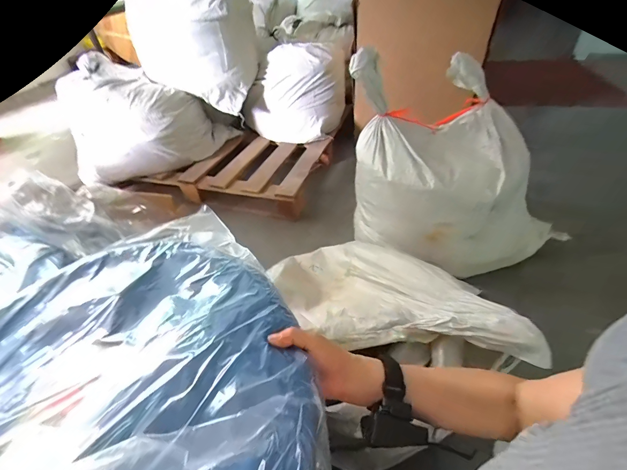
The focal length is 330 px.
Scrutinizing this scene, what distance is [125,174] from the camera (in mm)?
1565

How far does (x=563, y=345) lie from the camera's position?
4.027 ft

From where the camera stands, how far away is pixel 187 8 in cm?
142.1

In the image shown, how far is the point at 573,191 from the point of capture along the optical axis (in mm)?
1235

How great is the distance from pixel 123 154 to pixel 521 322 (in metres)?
1.62

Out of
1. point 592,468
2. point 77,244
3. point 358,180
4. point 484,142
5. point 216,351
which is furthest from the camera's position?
point 358,180

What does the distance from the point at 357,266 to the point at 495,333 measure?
44.8 centimetres

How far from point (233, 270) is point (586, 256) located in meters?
1.51

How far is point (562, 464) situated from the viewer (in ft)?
0.67

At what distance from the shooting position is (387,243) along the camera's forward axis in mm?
1188

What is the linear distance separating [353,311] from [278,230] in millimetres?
824

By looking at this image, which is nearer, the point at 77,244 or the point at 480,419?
the point at 480,419

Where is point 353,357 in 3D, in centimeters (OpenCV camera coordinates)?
(4.9, 15.0, 39.8)

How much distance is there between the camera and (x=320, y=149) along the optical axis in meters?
1.66

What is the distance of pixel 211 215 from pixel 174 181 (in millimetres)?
1068

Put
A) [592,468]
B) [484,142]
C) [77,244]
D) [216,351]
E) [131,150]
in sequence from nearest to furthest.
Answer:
[592,468], [216,351], [77,244], [484,142], [131,150]

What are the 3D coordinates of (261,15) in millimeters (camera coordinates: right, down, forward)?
(-330, -1401, 2091)

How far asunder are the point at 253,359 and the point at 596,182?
138.7 centimetres

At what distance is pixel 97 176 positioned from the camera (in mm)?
1555

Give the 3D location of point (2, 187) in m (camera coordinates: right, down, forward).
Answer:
(-0.682, -0.105, 0.718)

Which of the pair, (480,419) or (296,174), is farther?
(296,174)

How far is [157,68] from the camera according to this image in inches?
64.11

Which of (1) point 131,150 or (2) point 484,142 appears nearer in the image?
(2) point 484,142
